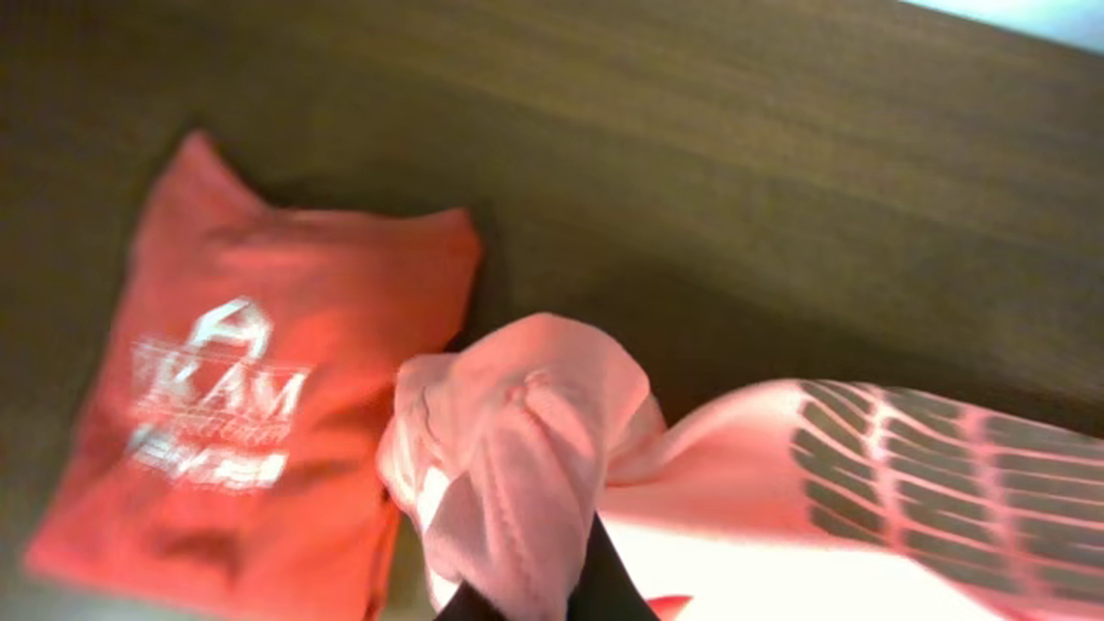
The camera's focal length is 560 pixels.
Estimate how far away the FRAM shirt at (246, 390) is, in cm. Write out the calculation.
Actual size ≈ 16.7 cm
Edge pixels: (105, 349), (380, 430)
Size in the image = √((380 - 105)² + (430 - 349)²) = 287 px
Depth = focal length · actual size / size in the image = 560 · 16.7 / 287 = 32.6 cm
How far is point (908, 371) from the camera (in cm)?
34.8
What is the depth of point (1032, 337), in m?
0.353
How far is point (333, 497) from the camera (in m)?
0.296
